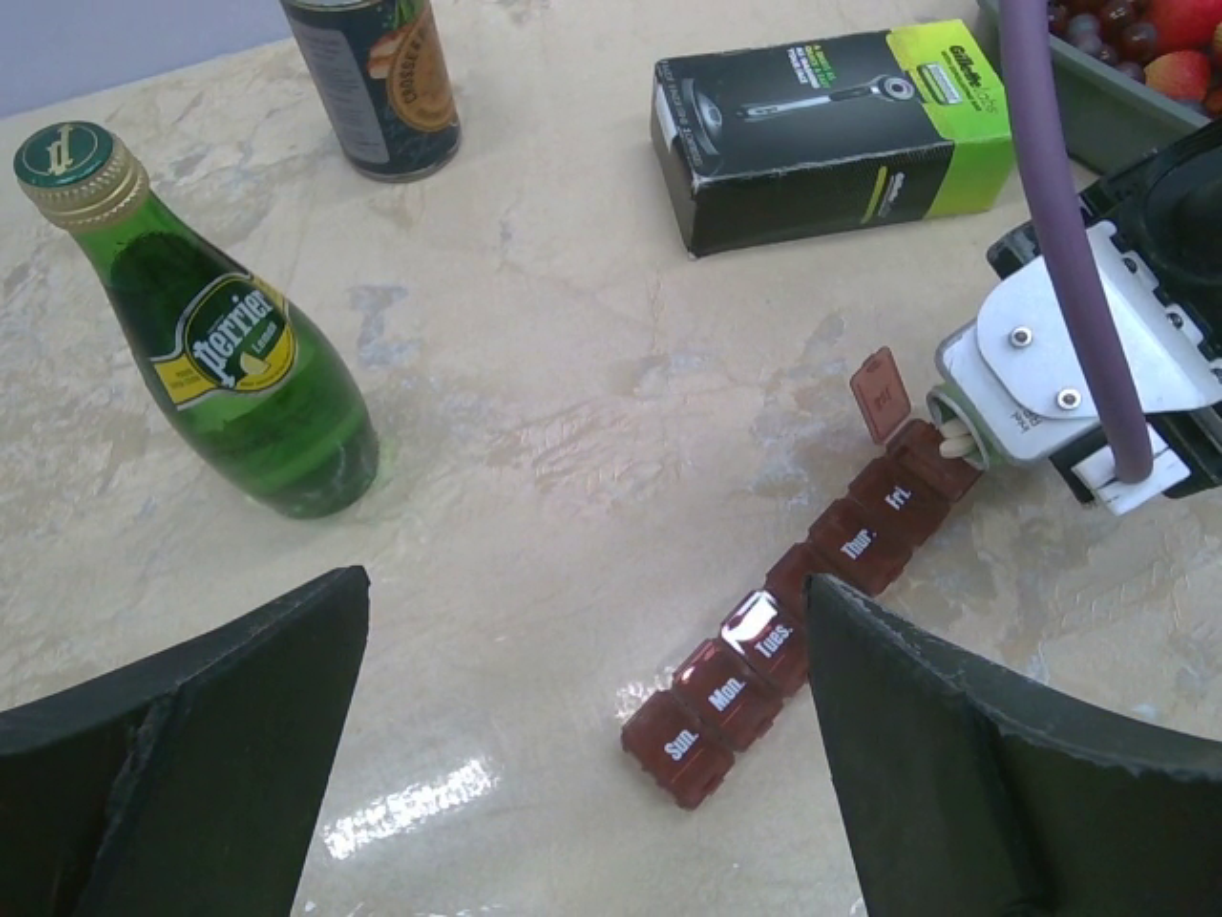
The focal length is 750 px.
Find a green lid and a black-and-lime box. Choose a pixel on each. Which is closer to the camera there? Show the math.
Green lid: at (69, 151), depth ≈ 19.6 cm
Black-and-lime box: at (875, 128), depth ≈ 38.4 cm
Comparison: 19.6 < 38.4
Closer to the camera: green lid
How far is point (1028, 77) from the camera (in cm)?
12.1
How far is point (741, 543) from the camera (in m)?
0.34
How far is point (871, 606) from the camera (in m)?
0.12
